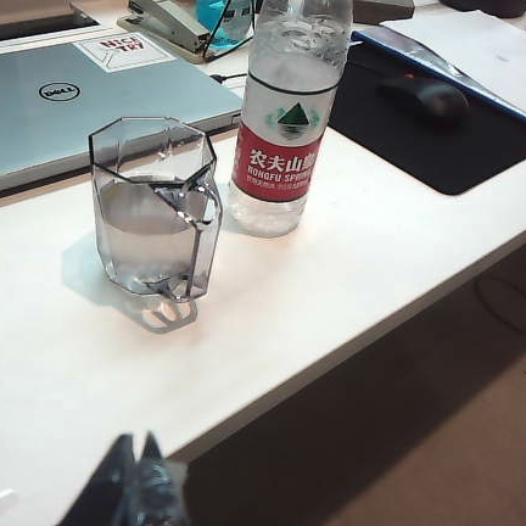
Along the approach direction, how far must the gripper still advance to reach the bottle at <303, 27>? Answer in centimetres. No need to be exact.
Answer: Approximately 30 centimetres
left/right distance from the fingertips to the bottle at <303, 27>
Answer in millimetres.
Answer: Right: 76 millimetres
